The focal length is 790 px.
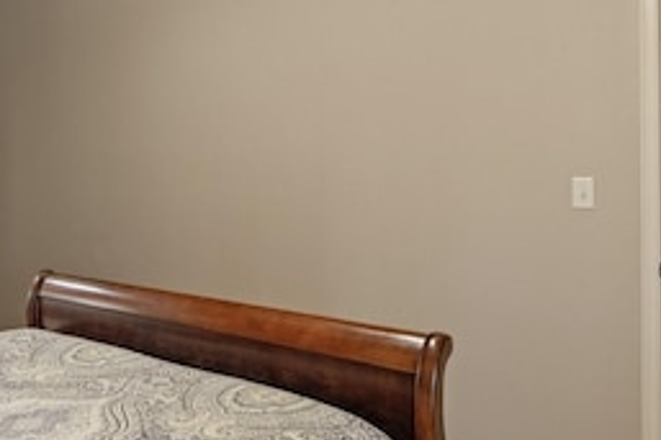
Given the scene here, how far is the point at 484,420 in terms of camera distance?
11.2ft

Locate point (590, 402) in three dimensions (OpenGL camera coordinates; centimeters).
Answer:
(91, -66, -318)

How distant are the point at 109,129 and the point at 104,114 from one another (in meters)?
0.10

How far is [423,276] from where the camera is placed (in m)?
3.49

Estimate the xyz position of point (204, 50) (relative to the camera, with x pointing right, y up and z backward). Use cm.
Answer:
(-67, 90, -404)

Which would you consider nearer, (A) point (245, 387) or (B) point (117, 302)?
(A) point (245, 387)

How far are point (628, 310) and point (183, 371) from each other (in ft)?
5.83

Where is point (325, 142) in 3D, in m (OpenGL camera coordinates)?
(-0.04, 0.36, -3.70)

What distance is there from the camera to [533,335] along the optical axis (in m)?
3.27

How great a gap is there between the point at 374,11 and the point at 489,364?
1558mm

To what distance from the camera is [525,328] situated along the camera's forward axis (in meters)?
3.28

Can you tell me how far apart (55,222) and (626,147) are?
324cm

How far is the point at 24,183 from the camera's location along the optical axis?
4880mm

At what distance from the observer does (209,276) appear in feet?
13.5

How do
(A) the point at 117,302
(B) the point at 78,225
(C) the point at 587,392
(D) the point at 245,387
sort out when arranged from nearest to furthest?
(D) the point at 245,387, (A) the point at 117,302, (C) the point at 587,392, (B) the point at 78,225

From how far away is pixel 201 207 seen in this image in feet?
13.5

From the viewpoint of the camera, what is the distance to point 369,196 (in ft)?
11.8

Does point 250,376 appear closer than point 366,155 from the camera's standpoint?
Yes

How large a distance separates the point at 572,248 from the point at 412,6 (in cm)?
117

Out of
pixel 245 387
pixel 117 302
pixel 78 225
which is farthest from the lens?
pixel 78 225

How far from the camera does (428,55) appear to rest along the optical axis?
341 cm

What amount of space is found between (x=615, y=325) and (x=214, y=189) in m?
1.95
